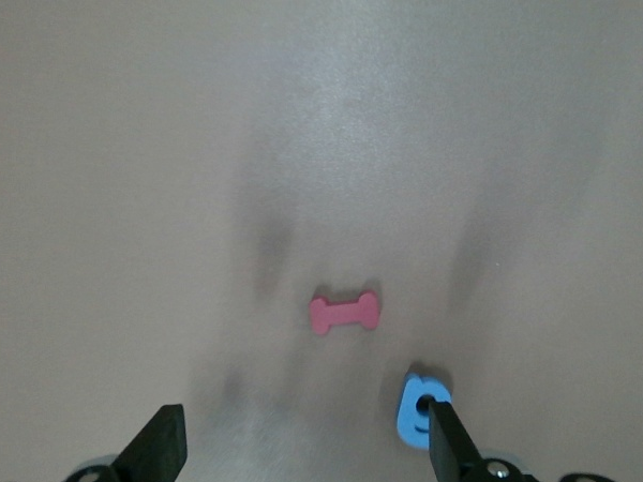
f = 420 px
How far are the fingers' ends from the dark red letter located at 344,313?
Answer: 5cm
